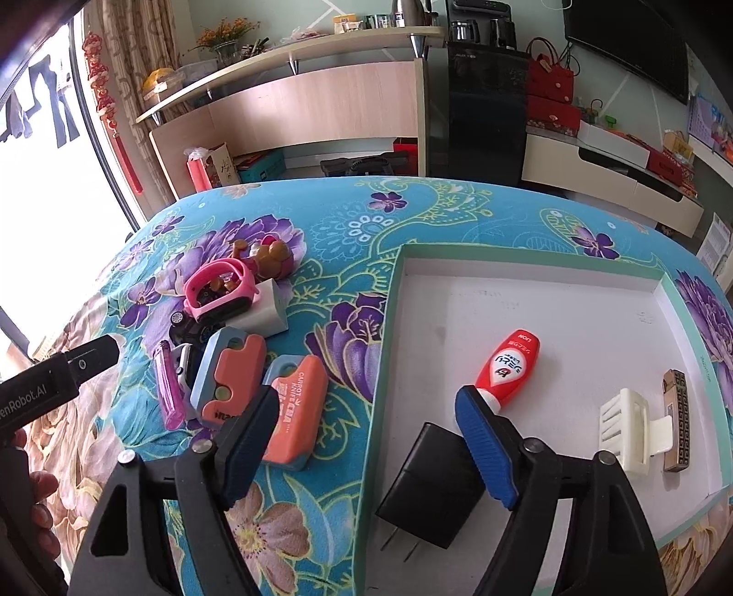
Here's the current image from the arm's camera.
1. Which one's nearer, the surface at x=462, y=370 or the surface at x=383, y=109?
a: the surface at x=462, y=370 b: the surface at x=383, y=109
a
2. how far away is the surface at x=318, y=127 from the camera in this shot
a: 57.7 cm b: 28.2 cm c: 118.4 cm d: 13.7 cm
c
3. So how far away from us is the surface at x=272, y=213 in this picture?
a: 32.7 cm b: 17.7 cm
a
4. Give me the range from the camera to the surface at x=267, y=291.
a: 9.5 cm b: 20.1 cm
b
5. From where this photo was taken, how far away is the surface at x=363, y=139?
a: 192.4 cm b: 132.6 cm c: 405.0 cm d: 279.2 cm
b
